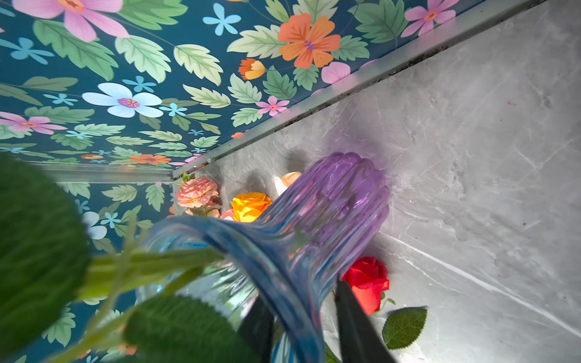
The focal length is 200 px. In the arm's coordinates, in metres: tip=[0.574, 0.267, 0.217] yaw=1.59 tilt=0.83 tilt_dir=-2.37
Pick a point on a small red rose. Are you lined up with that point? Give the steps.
Small red rose: pixel (366, 276)
Spot straight below the gripper: (301, 291)
Gap right in the picture ≈ -0.024 m, after correcting for the viewing angle (in raw pixels, the point is right of the landing spot)
Gap up in the picture ≈ -0.041 m, after correcting for the viewing angle (in raw pixels, the point is above the landing spot)
Picture right, in the arm's axes = (cos(yaw), sin(yaw)) = (cos(1.59), sin(1.59)) = (-0.019, 1.000)
Picture up, in the arm's axes = (-sin(yaw), cos(yaw)) = (-1.000, -0.019)
Move = gap right × picture right + gap up × picture up = -0.024 × (-0.019, 1.000) + (-0.041) × (-1.000, -0.019) = (0.041, -0.023) m
New position = tip + move = (0.574, 0.267) + (0.041, -0.023) = (0.615, 0.244) m
Length of the move = √(0.041² + (-0.023)²) = 0.047 m
Lined up (within 0.02 m)? 0.047 ≥ 0.02, so no
